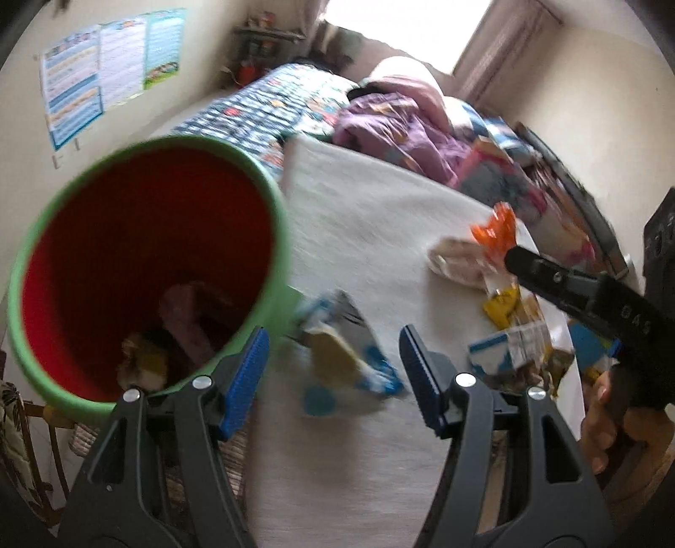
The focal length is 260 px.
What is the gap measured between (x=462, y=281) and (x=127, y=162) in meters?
0.371

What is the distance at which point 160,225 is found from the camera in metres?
0.237

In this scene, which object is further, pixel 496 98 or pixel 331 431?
pixel 496 98

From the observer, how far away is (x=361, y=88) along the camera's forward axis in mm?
1305

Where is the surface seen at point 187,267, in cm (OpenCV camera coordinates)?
(-17.1, 0.4, 26.4)

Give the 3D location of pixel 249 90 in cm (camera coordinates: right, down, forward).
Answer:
(-46.9, -94.1, 112.3)

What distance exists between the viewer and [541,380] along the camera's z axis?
0.590 feet

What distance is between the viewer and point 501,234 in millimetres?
343

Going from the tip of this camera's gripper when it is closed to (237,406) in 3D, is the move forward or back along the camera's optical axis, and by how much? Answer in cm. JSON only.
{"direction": "back", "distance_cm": 5.8}

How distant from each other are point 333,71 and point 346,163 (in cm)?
254.3

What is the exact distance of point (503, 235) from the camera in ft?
1.127

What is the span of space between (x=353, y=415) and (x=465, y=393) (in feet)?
0.414

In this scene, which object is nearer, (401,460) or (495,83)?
(401,460)

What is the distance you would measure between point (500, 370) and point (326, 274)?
18.7 centimetres

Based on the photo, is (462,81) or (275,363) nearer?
(275,363)

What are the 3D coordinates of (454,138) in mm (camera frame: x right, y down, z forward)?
(795, -848, 1466)

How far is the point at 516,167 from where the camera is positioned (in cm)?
70.5

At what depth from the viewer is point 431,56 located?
6.282 ft

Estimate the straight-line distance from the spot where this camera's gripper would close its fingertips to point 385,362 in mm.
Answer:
57

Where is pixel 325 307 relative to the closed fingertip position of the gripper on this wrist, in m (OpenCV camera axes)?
(-0.007, -0.005, 0.045)

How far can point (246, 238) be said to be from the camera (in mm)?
224

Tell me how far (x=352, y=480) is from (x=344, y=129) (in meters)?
0.959

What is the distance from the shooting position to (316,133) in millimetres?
1060

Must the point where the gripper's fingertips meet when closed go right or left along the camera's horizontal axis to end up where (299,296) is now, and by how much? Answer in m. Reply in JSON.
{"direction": "left", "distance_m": 0.024}

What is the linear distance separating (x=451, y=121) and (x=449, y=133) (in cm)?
17.6

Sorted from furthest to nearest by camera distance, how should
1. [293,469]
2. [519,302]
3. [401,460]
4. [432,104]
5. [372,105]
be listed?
[432,104] > [372,105] > [519,302] > [401,460] > [293,469]

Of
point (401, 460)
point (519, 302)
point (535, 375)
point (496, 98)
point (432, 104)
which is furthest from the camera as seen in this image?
point (496, 98)
